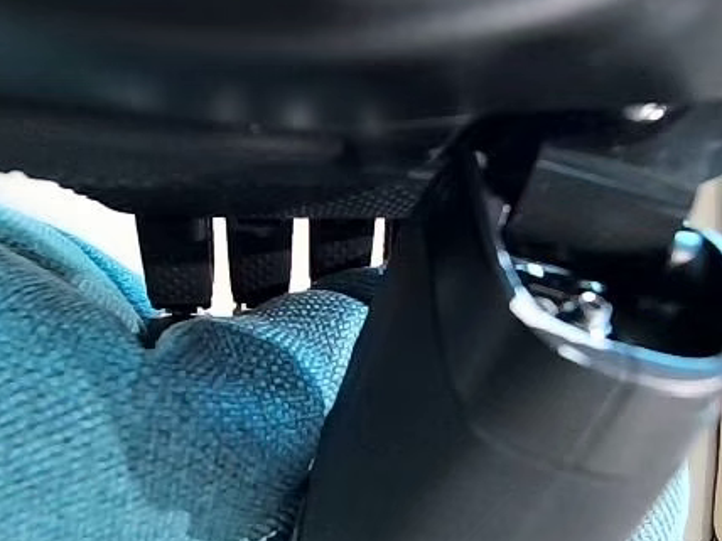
**Question:** In this photo, does point (172, 46) lie less than 30 millimetres from the point the shot was taken from? Write 1 for yes and 0 for no.
**Answer:** 0

**Question:** Based on this photo, what's the distance between point (24, 85) and point (645, 164)? No need to be exact.
**Answer:** about 86 millimetres

**Question:** Next, the distance between point (144, 37) and point (172, 46). No need to be exact.
**Answer:** about 3 millimetres

